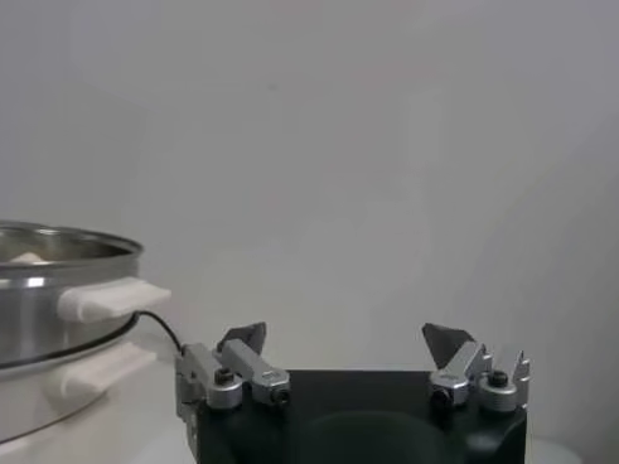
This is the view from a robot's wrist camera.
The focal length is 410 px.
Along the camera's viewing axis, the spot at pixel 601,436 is 22 inches out.
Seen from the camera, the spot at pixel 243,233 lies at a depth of 26 inches.
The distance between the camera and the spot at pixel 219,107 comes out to 26 inches.
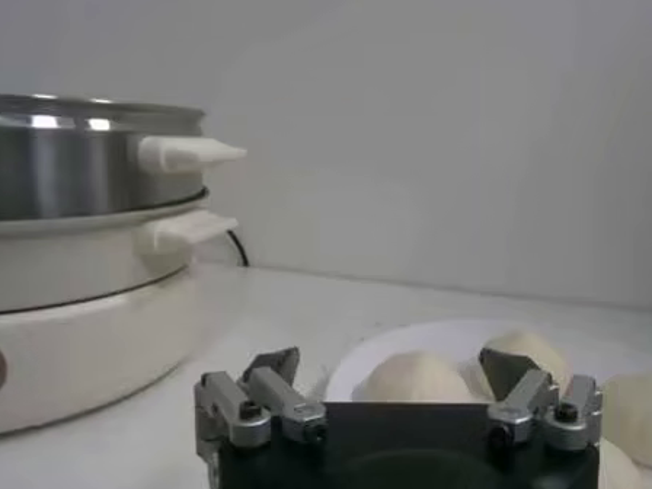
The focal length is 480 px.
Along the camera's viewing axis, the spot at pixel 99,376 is 13 inches out.
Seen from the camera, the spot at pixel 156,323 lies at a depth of 14 inches.
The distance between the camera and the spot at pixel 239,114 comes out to 27 inches.
